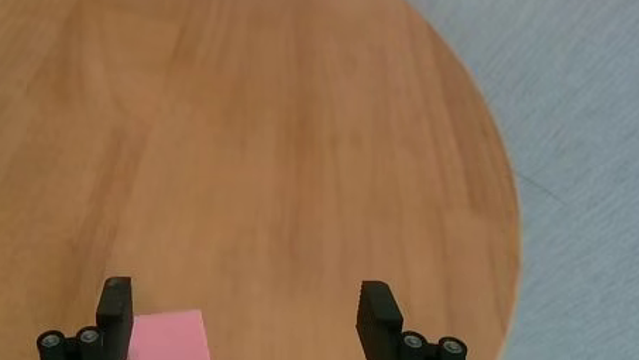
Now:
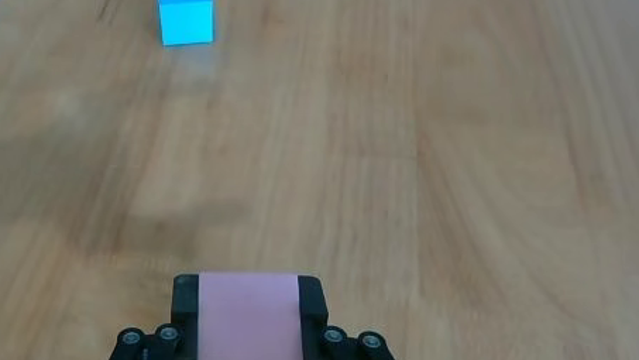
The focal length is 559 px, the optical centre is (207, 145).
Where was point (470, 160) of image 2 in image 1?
[105, 29]
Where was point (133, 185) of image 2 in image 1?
out of view
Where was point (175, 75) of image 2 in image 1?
out of view
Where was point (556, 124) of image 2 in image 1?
[179, 19]
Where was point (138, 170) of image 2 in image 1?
out of view
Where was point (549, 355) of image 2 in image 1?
[99, 133]
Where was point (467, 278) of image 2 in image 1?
[64, 89]
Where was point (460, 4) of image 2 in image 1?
out of view
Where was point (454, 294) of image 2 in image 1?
[50, 96]
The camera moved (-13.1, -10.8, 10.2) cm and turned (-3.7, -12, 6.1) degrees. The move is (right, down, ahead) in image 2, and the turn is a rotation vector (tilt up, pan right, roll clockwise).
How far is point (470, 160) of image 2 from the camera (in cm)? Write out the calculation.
Match in image 1: (105, 29)
Lens distortion: small
Corrected for the turn = (105, 29) rotated by (3.7, 12, -6.1) degrees = (209, -1)
Disparity in x = 209 - 470 = -261 px
Pixels from centre = 209 - 207 = 2 px
Depth = (focal length × move right - pixels from centre × move ahead) / disparity = (559 × (-13.1) - 2 × 10.2) / (-261) = (-7322.9 - 20.4) / (-261) = -7343.3 / (-261) = 28.1 cm
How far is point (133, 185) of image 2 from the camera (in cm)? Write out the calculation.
Match in image 1: out of view, so can't triangulate
Depth ≈ 27.3 cm
